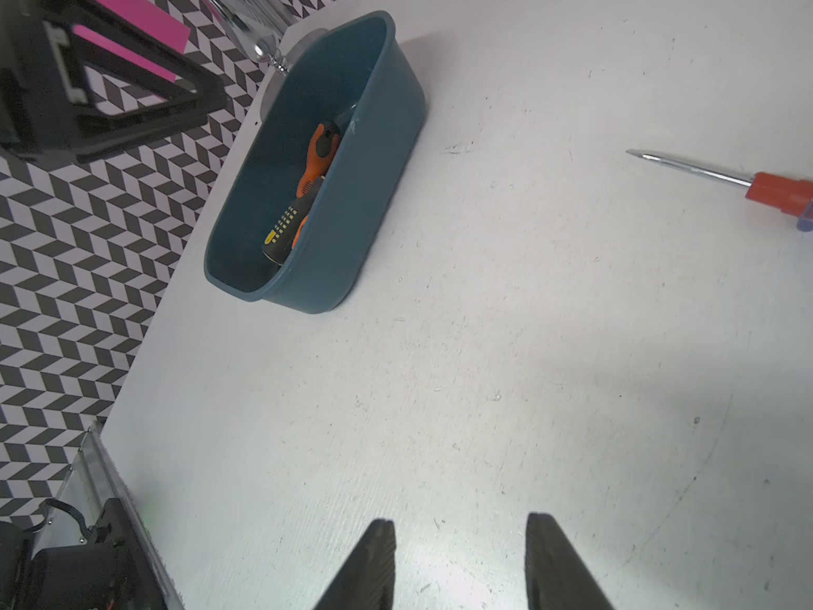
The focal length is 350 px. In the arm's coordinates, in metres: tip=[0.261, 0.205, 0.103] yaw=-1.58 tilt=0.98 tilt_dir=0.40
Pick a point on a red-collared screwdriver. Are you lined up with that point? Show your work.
Red-collared screwdriver: at (806, 200)
Where the gripper would land if lowered vertically: (546, 512)
Gap right in the image: about 0.120 m
Gap up in the image: about 0.110 m
Image right, in the arm's axes = (cos(yaw), sin(yaw)) = (cos(-1.58), sin(-1.58)) = (-0.009, -1.000)
Image up, in the arm's axes = (-sin(yaw), cos(yaw)) = (1.000, -0.009)
Move = gap right * image right + gap up * image up = 0.120 * (-0.009, -1.000) + 0.110 * (1.000, -0.009) = (0.109, -0.121) m
Goal = tip + move = (0.261, 0.205) + (0.109, -0.121) = (0.370, 0.084) m
Distance to move = sqrt(0.109^2 + (-0.121)^2) = 0.163 m
Lined up (within 0.02 m)? 0.163 >= 0.02, so no
